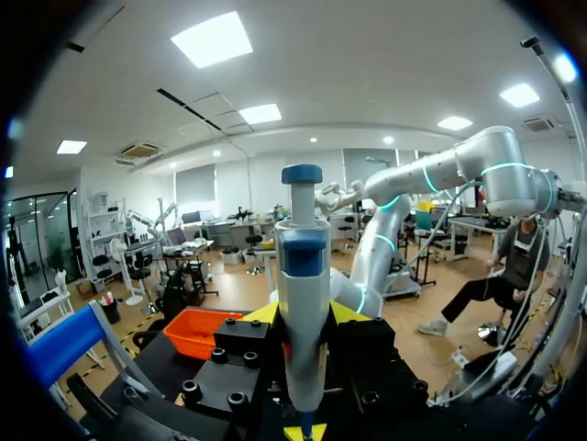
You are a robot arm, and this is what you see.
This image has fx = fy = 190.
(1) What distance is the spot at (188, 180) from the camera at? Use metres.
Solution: 4.986 metres or so.
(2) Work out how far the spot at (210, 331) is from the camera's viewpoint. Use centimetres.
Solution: 53.5 centimetres.
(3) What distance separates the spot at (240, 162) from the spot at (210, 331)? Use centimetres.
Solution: Straight line: 507.8 centimetres.
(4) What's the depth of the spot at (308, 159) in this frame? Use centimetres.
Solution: Estimated at 495.6 centimetres.
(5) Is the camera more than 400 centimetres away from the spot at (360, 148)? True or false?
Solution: true
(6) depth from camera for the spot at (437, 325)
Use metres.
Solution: Approximately 1.218 metres.
